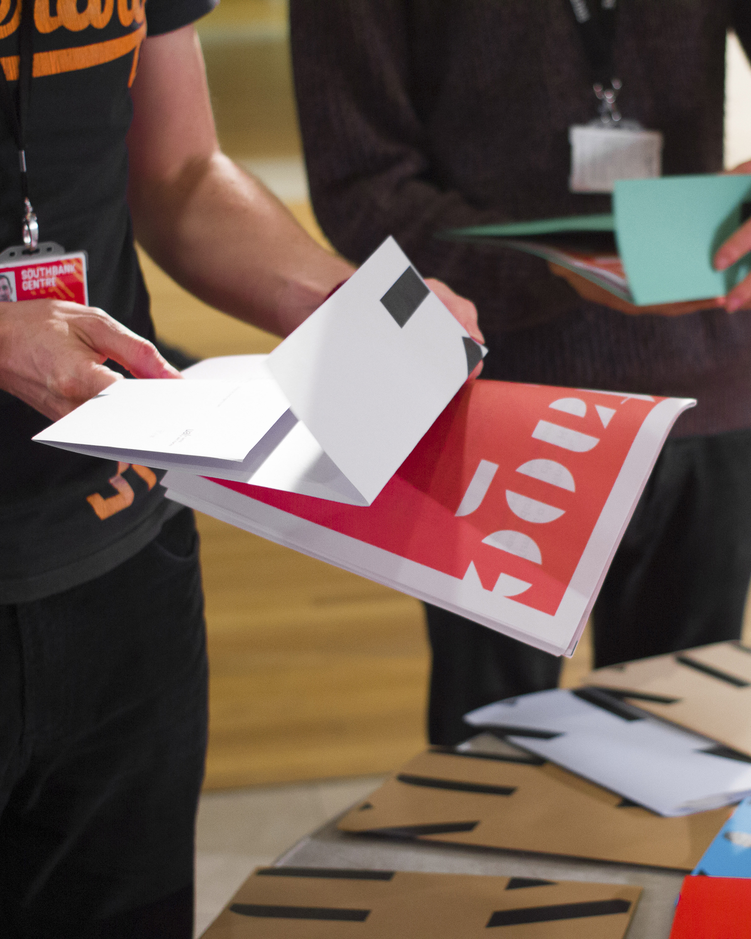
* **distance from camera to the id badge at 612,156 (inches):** 56.1
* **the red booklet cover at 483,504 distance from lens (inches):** 34.3
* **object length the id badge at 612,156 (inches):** 3.7
